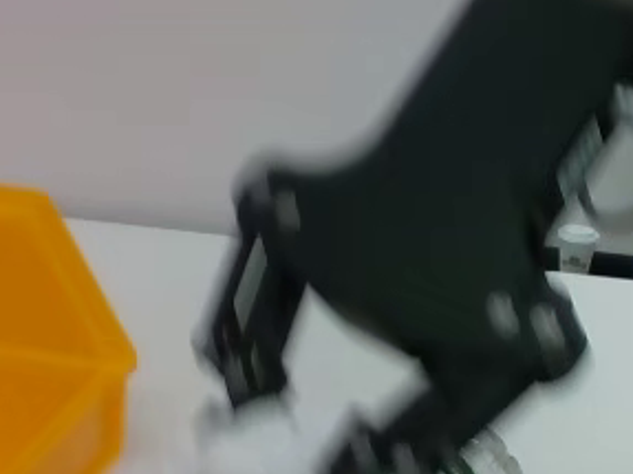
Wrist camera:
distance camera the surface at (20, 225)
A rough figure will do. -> approx. 48 cm
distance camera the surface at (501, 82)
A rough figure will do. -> approx. 35 cm
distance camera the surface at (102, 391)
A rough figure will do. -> approx. 47 cm
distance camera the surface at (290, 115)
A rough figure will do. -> approx. 81 cm
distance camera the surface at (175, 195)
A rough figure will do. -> approx. 83 cm
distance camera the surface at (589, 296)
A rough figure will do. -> approx. 75 cm
